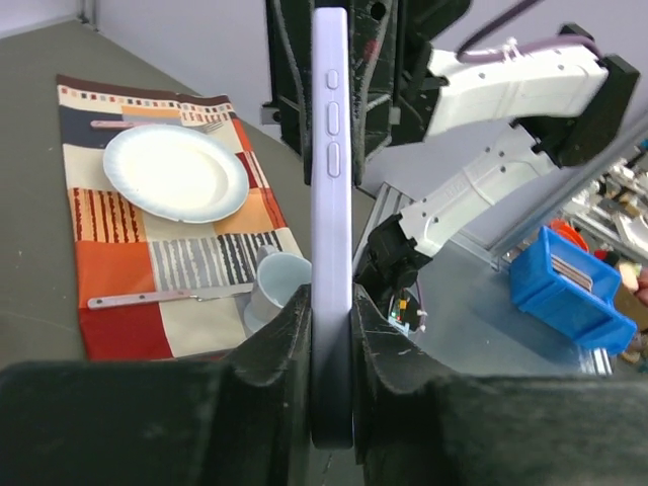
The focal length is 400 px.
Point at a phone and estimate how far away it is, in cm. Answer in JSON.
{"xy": [331, 291], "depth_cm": 11.1}
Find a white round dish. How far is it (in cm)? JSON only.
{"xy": [169, 169], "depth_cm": 61.8}
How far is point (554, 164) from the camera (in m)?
0.453
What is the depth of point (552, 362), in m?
0.753
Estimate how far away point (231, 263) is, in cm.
57.4
